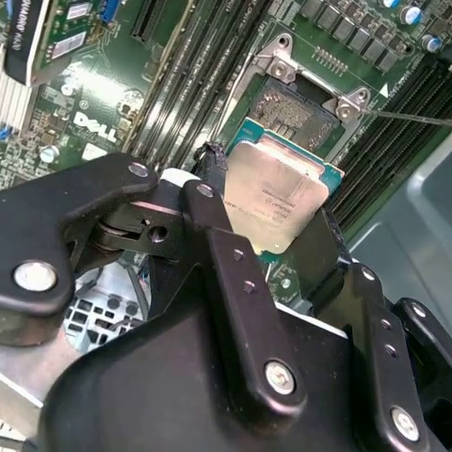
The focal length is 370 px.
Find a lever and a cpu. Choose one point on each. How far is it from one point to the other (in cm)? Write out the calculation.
Lever: pixel (413, 119), depth ≈ 21.9 cm
Cpu: pixel (276, 189), depth ≈ 14.9 cm
Gap across the image ≈ 10.1 cm
Depth gap = 21.9 - 14.9 = 7.0 cm
Straight-line distance = √(gap across the image² + depth gap²) = √(10.1² + 7.0²) = 12.3 cm
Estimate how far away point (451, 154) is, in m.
0.23
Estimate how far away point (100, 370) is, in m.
0.06
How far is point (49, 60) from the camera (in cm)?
14.6
